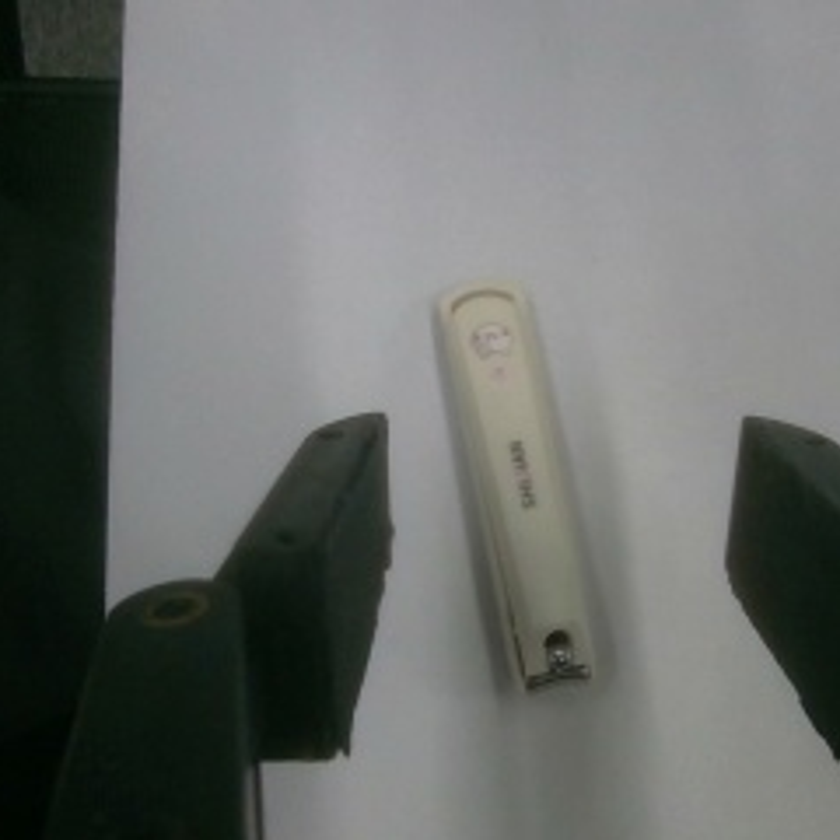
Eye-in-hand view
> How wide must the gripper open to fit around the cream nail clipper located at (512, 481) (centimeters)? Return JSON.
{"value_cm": 1.6}
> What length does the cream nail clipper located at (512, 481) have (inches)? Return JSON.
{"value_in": 2.8}
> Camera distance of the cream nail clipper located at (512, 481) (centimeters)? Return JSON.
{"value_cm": 12.9}
